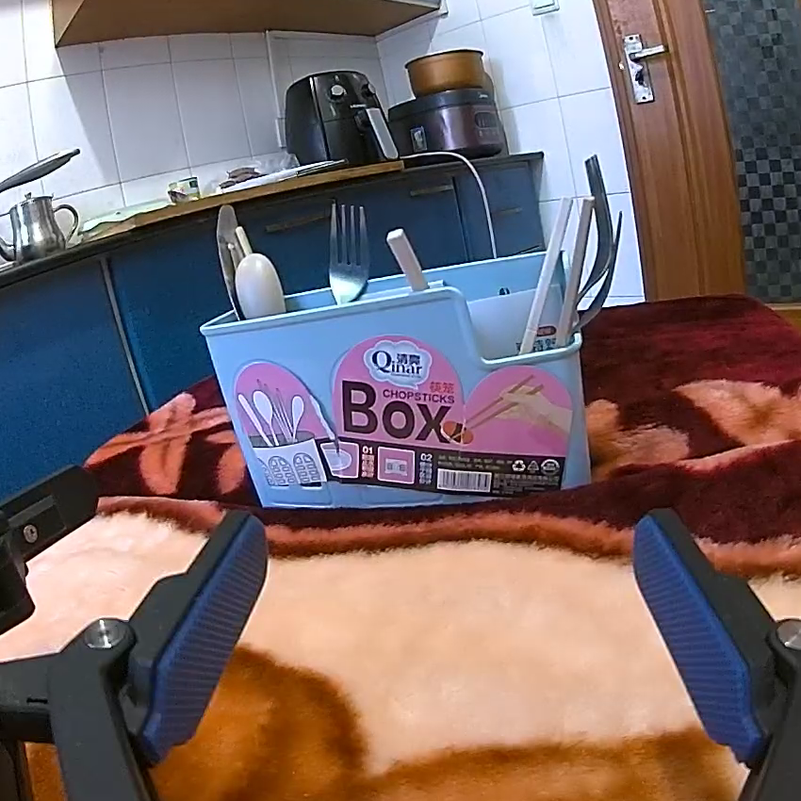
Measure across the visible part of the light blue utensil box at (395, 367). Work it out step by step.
Real span ≈ 12.5 cm
Opposite edges: (381, 278), (418, 504)
Span in pixels = √((418 − 381)² + (504 − 278)²) = 229 px
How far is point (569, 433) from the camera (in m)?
0.268
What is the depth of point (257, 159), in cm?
145.4
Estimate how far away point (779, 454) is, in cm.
24.1
